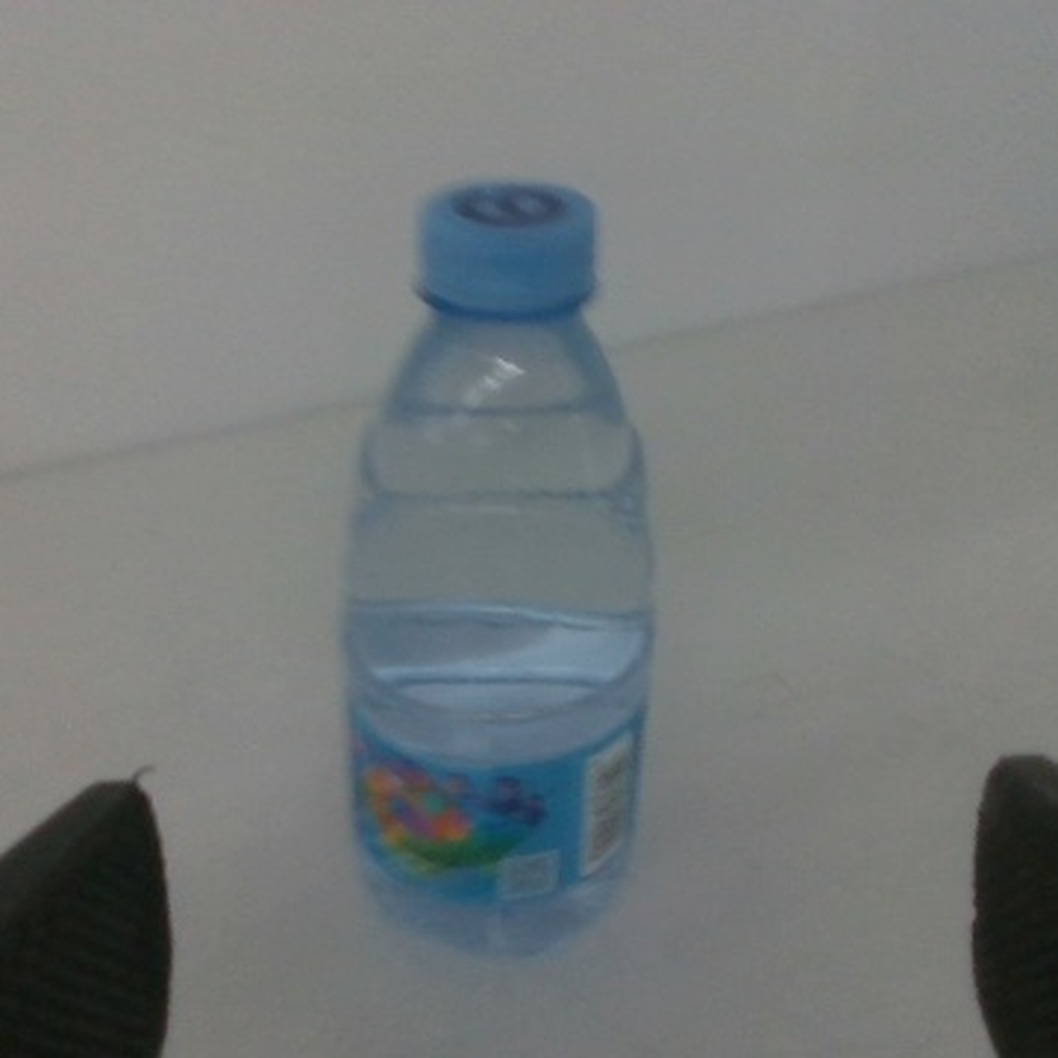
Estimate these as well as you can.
The blue cap — how wide is it in reality?
1. 6 centimetres
2. 3 centimetres

2.

Based on this photo, what's the distance between the blue cap seen at (512, 242) and the white desk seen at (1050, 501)?
1. 31 centimetres
2. 50 centimetres

1.

camera to the white desk distance pls
1. 46 centimetres
2. 86 centimetres

1.

